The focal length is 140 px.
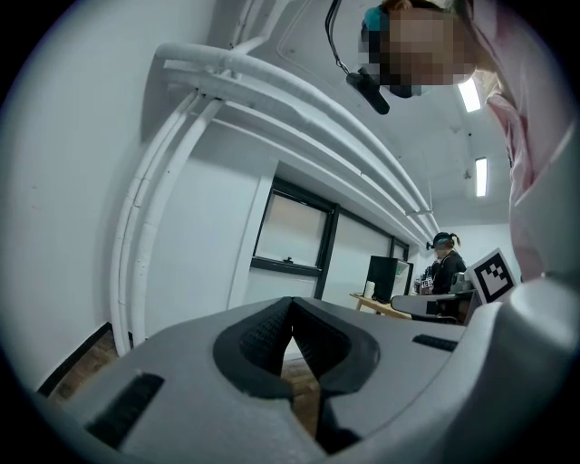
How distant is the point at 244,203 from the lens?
3.222ft

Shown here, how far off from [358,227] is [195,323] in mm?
2195

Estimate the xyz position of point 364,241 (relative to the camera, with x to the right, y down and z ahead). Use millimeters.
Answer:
(1215, 168, 2009)

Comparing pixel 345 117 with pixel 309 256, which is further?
pixel 309 256

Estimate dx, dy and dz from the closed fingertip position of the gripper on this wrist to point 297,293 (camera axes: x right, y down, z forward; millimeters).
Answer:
(97, 663, 1377)

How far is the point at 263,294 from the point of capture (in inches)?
52.06

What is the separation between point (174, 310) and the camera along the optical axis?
731 millimetres

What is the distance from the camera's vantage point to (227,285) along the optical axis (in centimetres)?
90.7

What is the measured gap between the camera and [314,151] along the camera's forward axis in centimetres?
120.5

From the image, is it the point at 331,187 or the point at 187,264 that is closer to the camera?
the point at 187,264

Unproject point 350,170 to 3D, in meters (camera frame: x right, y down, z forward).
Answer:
(0.668, -0.653, 1.336)

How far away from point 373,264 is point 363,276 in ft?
2.231

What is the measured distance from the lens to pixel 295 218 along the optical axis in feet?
4.998

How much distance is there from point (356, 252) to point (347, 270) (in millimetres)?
317

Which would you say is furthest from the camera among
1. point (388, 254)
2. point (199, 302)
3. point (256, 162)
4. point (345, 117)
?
point (388, 254)

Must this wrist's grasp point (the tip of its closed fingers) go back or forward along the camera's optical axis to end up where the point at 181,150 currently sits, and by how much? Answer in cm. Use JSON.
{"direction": "forward", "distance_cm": 50.2}

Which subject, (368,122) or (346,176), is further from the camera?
(368,122)

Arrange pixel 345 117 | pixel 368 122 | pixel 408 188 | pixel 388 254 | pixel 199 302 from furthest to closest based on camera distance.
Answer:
pixel 388 254, pixel 368 122, pixel 408 188, pixel 199 302, pixel 345 117

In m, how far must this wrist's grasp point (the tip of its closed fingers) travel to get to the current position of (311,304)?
0.018

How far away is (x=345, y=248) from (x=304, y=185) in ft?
3.408

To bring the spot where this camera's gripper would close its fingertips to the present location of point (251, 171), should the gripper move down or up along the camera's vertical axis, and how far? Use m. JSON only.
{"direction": "up", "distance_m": 0.523}

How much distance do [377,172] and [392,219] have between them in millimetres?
1162

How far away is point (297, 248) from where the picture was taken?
1.525 m

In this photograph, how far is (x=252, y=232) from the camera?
3.273 ft

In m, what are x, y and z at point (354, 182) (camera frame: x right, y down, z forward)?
(0.798, -0.585, 1.502)

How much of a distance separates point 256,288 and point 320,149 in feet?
4.894

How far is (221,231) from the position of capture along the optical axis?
90.8 cm
